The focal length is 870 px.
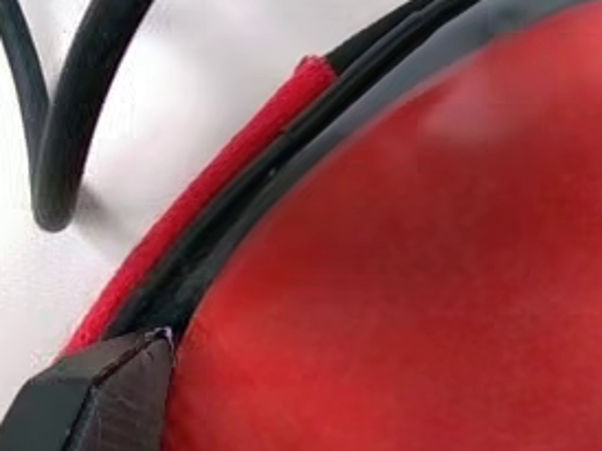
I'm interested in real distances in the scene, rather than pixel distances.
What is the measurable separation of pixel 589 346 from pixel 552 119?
31mm

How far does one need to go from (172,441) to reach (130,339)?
0.012 m

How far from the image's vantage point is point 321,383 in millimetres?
99

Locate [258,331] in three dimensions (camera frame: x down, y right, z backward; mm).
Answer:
(12, -5, -100)

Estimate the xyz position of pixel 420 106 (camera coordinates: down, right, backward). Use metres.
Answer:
(-0.015, 0.016, -0.114)

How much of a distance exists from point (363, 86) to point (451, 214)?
2.0 cm

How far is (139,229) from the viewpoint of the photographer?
12.3 centimetres

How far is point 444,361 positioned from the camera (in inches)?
3.96

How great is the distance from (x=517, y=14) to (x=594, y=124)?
20 millimetres

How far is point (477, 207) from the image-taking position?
10.9cm

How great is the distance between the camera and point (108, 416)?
0.077 m

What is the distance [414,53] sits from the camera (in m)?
0.117

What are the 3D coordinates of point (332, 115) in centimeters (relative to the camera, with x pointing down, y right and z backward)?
(-1.4, 0.4, -11.0)

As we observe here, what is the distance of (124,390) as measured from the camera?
82 millimetres

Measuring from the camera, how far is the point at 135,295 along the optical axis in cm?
10.1

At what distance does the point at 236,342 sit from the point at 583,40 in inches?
2.53

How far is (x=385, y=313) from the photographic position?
102 millimetres
